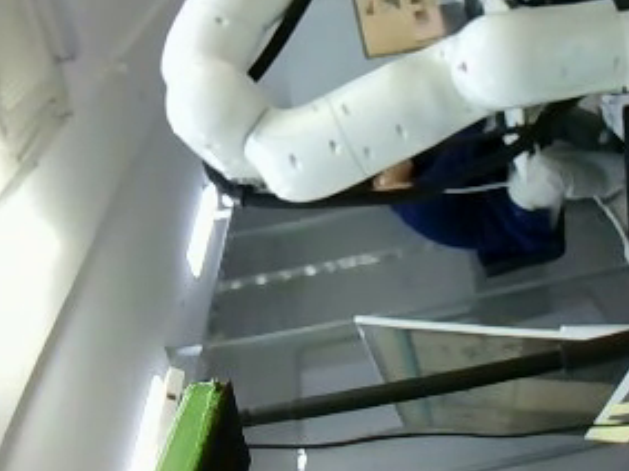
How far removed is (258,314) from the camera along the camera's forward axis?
15.056ft

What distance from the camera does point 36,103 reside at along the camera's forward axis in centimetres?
330.7

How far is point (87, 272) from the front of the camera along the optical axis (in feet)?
11.74

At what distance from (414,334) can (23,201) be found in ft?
8.21

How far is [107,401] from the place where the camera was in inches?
138.52

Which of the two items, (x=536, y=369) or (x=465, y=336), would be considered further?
(x=465, y=336)

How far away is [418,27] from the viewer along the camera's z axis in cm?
327.6

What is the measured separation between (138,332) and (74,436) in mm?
952

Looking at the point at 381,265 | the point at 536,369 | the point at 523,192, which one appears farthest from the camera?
the point at 381,265

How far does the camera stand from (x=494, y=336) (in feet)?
2.94

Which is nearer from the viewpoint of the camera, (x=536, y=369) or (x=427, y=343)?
(x=536, y=369)

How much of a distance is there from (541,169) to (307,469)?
1.77 meters

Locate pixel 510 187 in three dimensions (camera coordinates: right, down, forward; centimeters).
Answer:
(69.3, -16.8, 282.8)

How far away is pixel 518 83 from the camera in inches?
33.25

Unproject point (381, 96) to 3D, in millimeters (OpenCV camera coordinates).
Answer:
(72, -152, 877)

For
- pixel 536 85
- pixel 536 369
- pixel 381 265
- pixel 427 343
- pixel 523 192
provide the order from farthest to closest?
pixel 381 265
pixel 523 192
pixel 427 343
pixel 536 85
pixel 536 369

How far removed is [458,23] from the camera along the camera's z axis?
321.4cm

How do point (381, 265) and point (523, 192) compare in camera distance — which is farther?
point (381, 265)

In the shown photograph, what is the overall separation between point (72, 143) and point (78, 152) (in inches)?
2.43

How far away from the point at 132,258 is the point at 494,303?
1904 mm

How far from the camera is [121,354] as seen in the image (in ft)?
12.28

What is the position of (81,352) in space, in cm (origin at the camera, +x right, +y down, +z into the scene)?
(-100.5, 50.3, 337.7)

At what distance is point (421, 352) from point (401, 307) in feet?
11.44
